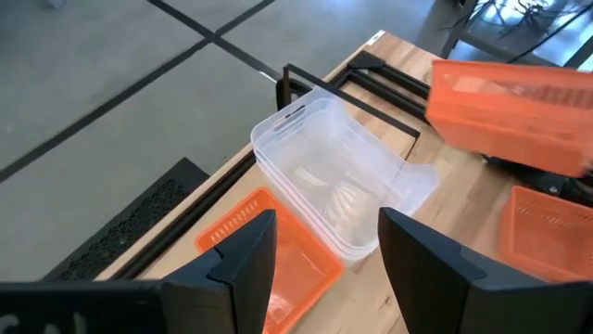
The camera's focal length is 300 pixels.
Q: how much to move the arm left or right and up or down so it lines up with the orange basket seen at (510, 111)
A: 174 mm right, then 14 mm up
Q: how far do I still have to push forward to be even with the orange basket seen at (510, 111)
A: approx. 167 mm
